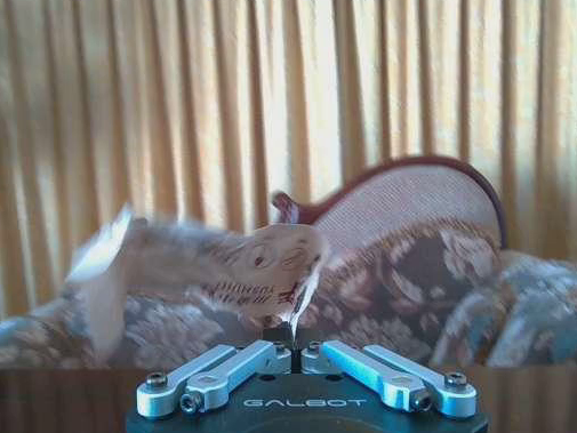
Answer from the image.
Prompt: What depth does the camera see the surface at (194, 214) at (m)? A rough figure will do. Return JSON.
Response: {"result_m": 2.25}

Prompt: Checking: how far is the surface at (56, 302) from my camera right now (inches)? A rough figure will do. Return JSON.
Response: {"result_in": 66}

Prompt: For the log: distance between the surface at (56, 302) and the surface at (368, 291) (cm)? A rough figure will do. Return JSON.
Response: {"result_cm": 119}

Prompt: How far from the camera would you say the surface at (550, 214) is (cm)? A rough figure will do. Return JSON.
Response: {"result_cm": 219}

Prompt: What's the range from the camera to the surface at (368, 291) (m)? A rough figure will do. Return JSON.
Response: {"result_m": 1.40}

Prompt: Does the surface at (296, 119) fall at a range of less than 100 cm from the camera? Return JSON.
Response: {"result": false}

